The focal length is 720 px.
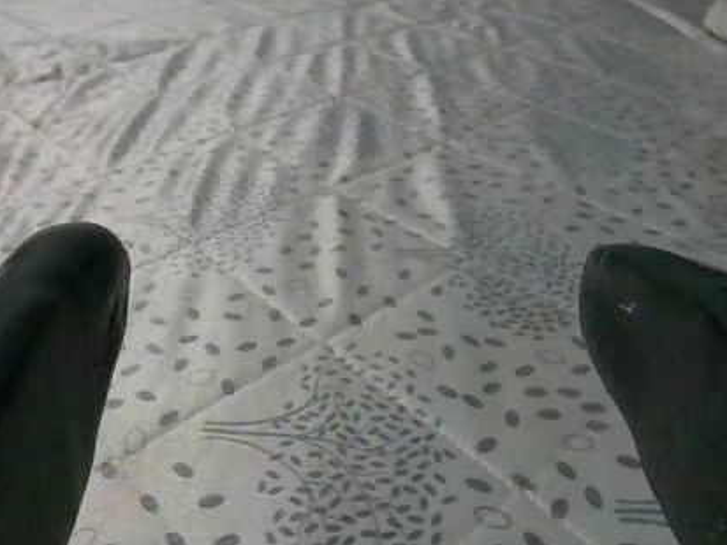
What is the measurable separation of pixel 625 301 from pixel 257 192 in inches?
13.56

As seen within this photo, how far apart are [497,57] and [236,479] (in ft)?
1.584

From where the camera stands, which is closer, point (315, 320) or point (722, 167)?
point (315, 320)

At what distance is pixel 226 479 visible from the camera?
258mm

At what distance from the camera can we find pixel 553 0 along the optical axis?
0.773 metres

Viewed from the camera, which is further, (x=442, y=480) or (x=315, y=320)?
(x=315, y=320)

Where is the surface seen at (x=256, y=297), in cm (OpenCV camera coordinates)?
(-5.1, 1.2, 33.9)

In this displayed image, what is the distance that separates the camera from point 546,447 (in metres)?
0.276

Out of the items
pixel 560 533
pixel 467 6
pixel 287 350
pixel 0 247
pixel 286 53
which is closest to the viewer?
pixel 560 533

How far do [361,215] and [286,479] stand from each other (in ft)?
0.596

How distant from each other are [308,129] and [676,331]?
1.415 feet

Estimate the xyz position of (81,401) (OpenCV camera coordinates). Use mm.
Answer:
(-33, 15, 83)

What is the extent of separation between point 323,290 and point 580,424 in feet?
0.422

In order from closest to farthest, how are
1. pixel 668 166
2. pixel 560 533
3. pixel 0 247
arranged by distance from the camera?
pixel 560 533
pixel 0 247
pixel 668 166

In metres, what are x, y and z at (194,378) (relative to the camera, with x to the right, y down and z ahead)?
(-0.070, 0.044, 0.295)

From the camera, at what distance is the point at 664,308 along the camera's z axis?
85 mm

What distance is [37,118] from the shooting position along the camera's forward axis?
50.1cm

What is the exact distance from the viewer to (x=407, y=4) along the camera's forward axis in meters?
0.758

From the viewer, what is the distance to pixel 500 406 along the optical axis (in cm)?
29.1

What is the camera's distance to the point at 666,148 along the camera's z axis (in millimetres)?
491

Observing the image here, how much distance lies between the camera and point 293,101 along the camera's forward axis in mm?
534

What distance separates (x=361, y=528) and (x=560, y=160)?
301mm

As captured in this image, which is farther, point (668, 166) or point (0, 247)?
point (668, 166)
